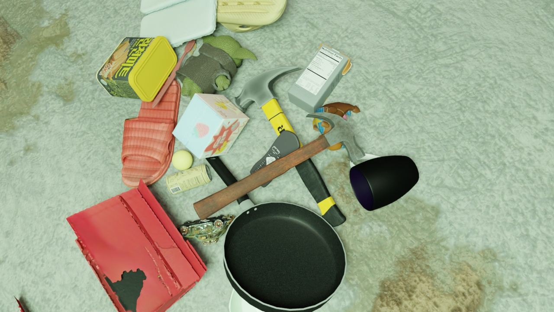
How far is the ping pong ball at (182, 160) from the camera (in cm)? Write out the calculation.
Edge pixels: (171, 160), (193, 160)
True size across the view ≈ 4.3 cm
Apparent size = 193 - 171 = 22 px
Focal length ≈ 400 px
Distance from the camera = focal length · true size / apparent size = 400 · 4.3 / 22 = 78.2 cm
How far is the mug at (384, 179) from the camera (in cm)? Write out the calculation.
Edge pixels: (353, 192), (415, 164)
True size across the view ≈ 12.1 cm
Apparent size = √((415 - 353)² + (192 - 164)²) = 68 px
Distance from the camera = focal length · true size / apparent size = 400 · 12.1 / 68 = 71.2 cm
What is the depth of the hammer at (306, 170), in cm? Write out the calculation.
Edge pixels: (283, 66), (332, 225)
True size across the view ≈ 30.9 cm
Apparent size = √((332 - 283)² + (225 - 66)²) = 166 px
Distance from the camera = focal length · true size / apparent size = 400 · 30.9 / 166 = 74.5 cm
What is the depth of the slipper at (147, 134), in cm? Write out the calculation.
Edge pixels: (172, 82), (160, 178)
True size across the view ≈ 19.4 cm
Apparent size = √((172 - 160)² + (178 - 82)²) = 97 px
Distance from the camera = focal length · true size / apparent size = 400 · 19.4 / 97 = 80.0 cm
